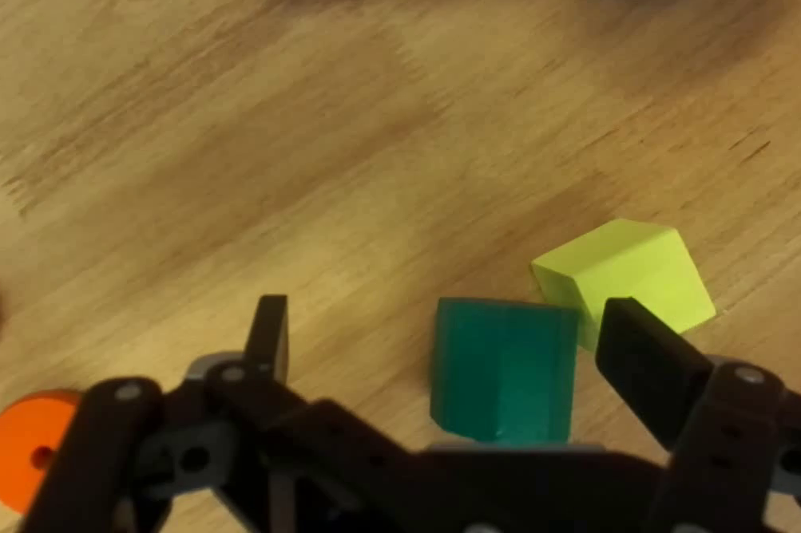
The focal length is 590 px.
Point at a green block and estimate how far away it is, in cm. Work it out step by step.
Pixel: (503, 364)
Edges: (432, 366), (573, 378)
Span in pixels = √((573 - 432)² + (378 - 366)²) = 142 px
Physical span ≈ 4.0 cm
Depth = focal length · physical span / span in pixels = 590 · 4.0 / 142 = 16.6 cm
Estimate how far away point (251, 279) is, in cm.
18.9
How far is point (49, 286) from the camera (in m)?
0.185
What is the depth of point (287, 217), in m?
0.190
